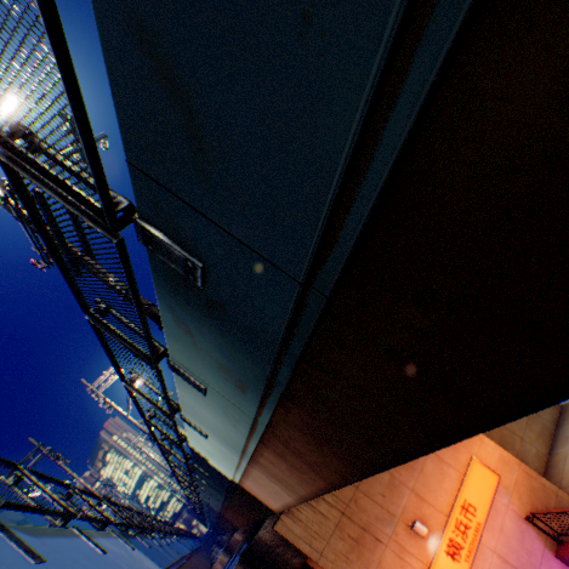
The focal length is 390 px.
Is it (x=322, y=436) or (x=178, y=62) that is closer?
(x=178, y=62)

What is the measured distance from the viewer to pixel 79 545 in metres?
4.90

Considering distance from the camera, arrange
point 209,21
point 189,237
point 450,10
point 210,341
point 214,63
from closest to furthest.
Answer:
1. point 450,10
2. point 209,21
3. point 214,63
4. point 189,237
5. point 210,341

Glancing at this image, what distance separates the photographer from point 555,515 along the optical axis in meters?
10.5

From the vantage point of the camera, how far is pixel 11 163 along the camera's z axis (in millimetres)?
3113

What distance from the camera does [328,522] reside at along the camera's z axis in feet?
34.8

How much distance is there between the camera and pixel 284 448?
4.63 m

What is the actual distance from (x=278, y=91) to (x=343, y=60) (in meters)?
0.30

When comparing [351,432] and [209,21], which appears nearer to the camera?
[209,21]

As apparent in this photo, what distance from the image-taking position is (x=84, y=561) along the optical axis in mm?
4410

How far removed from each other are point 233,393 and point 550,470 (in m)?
17.2

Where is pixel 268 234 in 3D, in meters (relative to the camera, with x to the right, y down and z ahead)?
(-0.07, -0.24, 2.01)

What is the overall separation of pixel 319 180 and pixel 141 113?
102cm

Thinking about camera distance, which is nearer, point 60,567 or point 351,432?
point 351,432

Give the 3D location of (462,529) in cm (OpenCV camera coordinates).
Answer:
(545, 749, 1084)

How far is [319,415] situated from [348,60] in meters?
2.76

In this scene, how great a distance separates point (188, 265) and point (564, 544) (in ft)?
48.7

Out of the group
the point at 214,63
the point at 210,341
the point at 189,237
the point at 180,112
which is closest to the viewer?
the point at 214,63

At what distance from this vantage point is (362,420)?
2840mm

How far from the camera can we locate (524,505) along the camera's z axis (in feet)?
38.0

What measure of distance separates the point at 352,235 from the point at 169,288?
2.05 m

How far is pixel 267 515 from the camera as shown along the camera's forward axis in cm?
990

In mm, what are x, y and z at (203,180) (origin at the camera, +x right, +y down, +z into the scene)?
(-397, -517, 2056)
